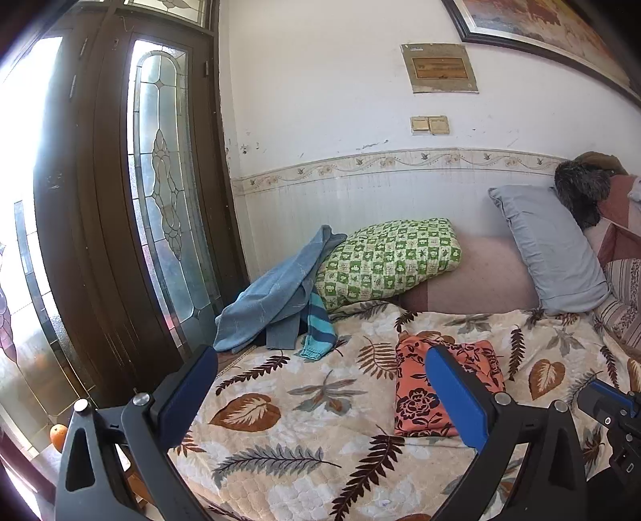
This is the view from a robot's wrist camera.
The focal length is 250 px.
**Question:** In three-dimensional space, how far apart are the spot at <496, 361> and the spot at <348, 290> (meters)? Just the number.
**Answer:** 0.491

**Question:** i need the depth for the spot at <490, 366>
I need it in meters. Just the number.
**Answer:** 0.417

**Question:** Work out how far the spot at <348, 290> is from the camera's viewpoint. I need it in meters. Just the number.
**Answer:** 0.781

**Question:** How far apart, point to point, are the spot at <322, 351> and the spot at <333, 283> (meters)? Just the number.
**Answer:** 0.229

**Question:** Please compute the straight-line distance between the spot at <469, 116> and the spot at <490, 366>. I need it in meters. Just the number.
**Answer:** 1.017

